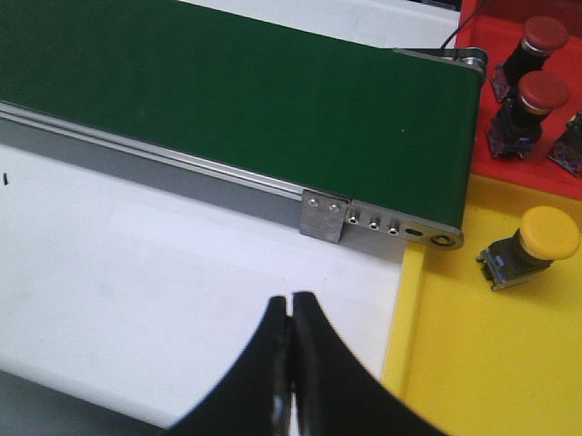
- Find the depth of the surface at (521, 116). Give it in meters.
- 0.372 meters
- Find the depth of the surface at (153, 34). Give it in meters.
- 0.381 meters
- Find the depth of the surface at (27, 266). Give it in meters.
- 0.354 meters
